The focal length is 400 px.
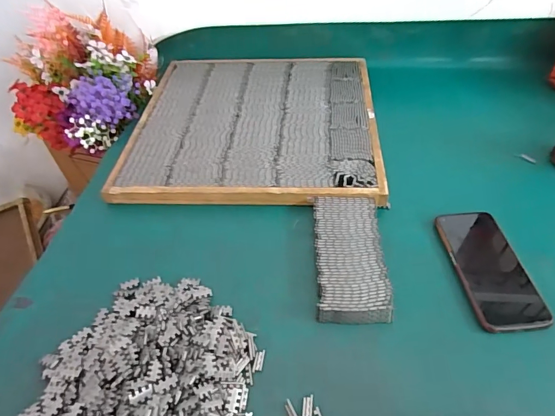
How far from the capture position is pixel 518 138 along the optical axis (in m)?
0.66

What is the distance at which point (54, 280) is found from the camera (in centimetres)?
49.9

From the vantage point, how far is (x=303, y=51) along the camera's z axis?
2.722 feet

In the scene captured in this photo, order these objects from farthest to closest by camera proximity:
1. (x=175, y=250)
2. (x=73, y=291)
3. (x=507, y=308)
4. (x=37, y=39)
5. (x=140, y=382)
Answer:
(x=37, y=39)
(x=175, y=250)
(x=73, y=291)
(x=507, y=308)
(x=140, y=382)

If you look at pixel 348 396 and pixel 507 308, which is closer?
pixel 348 396

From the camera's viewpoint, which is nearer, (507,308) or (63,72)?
(507,308)

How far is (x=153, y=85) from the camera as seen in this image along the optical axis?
766 mm

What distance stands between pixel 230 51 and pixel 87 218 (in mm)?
461

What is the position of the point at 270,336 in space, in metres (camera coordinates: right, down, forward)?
(-0.008, 0.139, 0.437)

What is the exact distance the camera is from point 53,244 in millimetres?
529

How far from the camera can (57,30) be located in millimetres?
732

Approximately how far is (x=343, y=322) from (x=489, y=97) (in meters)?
0.53

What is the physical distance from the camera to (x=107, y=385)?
37.8 centimetres

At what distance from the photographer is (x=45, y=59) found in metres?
0.73

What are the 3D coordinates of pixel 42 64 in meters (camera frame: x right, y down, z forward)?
(-0.418, -0.255, 0.717)

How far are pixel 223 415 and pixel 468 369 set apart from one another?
245 mm

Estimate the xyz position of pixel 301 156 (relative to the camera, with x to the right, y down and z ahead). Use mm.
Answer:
(35, -76, 602)

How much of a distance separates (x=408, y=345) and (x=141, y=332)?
0.28 metres

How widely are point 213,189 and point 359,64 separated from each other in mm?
422

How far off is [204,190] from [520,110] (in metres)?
0.57

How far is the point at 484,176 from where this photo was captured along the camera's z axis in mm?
595

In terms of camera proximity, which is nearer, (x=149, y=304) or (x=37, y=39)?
(x=149, y=304)

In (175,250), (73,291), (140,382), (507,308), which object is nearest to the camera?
(140,382)
